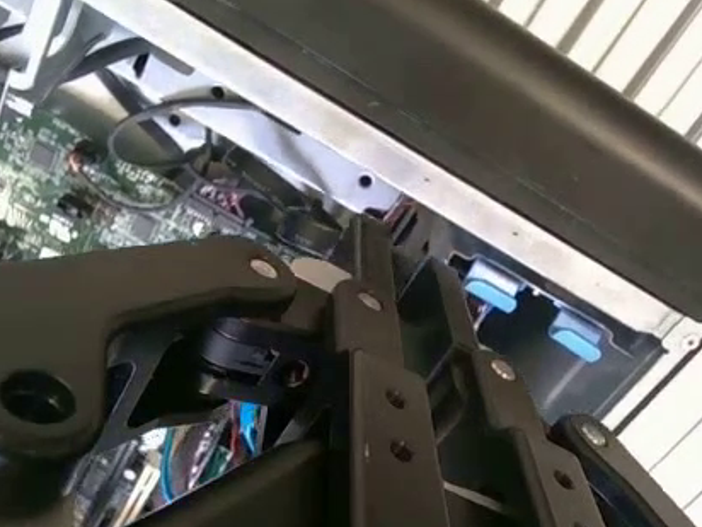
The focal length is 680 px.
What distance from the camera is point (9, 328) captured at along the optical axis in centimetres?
7.5

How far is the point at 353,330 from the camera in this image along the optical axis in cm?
11.5

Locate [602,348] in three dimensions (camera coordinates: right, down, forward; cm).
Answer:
(7.6, 2.6, 20.1)

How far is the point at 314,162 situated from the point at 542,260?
4.05 inches

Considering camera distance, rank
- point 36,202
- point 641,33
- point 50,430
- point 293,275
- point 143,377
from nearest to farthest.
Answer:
1. point 50,430
2. point 143,377
3. point 293,275
4. point 641,33
5. point 36,202

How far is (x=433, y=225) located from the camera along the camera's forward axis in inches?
8.75

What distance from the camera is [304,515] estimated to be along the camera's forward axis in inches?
3.01

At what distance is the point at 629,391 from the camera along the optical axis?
201 millimetres

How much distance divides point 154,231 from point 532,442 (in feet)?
0.96

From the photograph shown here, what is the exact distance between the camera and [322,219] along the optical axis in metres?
0.35

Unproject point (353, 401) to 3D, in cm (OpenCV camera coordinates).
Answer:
(0.0, 1.9, 9.0)

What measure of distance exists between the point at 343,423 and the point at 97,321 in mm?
33

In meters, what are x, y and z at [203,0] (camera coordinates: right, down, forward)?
(-0.035, -0.063, 0.167)

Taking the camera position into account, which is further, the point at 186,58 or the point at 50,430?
the point at 186,58

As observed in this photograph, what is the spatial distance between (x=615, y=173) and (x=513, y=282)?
0.05 meters

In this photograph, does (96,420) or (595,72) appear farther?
(595,72)

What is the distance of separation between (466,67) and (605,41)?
0.17 m

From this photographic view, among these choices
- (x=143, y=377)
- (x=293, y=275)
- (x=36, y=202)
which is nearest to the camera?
(x=143, y=377)

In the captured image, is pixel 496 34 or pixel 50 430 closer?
pixel 50 430

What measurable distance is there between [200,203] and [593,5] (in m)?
0.21

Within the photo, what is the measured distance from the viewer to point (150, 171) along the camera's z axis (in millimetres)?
347

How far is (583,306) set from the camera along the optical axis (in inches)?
7.94

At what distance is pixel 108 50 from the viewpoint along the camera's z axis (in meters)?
0.23
